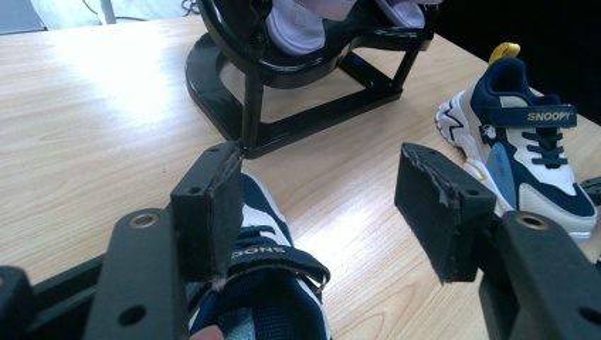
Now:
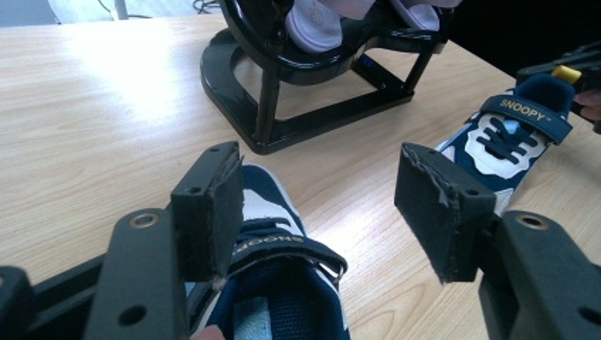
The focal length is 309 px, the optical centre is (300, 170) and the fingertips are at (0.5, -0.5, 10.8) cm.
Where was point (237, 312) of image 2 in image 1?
[221, 324]
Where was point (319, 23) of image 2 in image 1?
[301, 25]
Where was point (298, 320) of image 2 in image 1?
[282, 331]
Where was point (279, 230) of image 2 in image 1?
[264, 238]
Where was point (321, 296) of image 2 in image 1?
[303, 308]
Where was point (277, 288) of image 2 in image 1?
[261, 299]
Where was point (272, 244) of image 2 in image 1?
[253, 256]
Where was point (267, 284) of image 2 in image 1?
[251, 295]
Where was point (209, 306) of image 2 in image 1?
[192, 317]
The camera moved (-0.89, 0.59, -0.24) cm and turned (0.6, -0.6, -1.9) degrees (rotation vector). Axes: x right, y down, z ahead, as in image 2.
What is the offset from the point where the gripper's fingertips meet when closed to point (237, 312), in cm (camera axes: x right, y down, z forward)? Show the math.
Same point in image 1: (221, 324)
Lens distortion: small
Corrected for the turn = (221, 324) rotated by (-0.6, 0.6, 1.9) degrees = (219, 325)
Parallax in x = 219 - 237 = -18 px
Pixels from centre = 219 - 300 = -81 px
Depth = (focal length * move right - pixels from centre * move ahead) / parallax = (309 * (-0.89) - (-81) * (-0.24)) / (-18) = (-275.01 - 19.44) / (-18) = -294.45 / (-18) = 16.4 cm
Right of the camera = (x - centre x) * depth / focal length = (237 - 300) * 16.4 / 309 = -3.3 cm
Down from the camera = (y - centre y) * depth / focal length = (312 - 170) * 16.4 / 309 = 7.5 cm
From the fingertips = (right, down, depth) - fingertips = (-3.3, 7.5, 16.4) - (0.5, -0.5, 10.8) = (-3.8, 8.0, 5.6) cm
If I closed now, would that point be between the fingertips? no
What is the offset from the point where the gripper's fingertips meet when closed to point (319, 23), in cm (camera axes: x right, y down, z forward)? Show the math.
Same point in image 1: (301, 25)
Lens distortion: small
Corrected for the turn = (301, 25) rotated by (-0.6, 0.6, 1.9) degrees = (309, 29)
Parallax in x = 309 - 319 = -10 px
Pixels from centre = 309 - 300 = 9 px
Depth = (focal length * move right - pixels from centre * move ahead) / parallax = (309 * (-0.89) - 9 * (-0.24)) / (-10) = (-275.01 - (-2.16)) / (-10) = -272.85 / (-10) = 27.3 cm
Right of the camera = (x - centre x) * depth / focal length = (319 - 300) * 27.3 / 309 = 1.7 cm
Down from the camera = (y - centre y) * depth / focal length = (23 - 170) * 27.3 / 309 = -13.0 cm
From the fingertips = (right, down, depth) - fingertips = (1.7, -13.0, 27.3) - (0.5, -0.5, 10.8) = (1.2, -12.5, 16.5) cm
If I closed now, would that point be between the fingertips? no
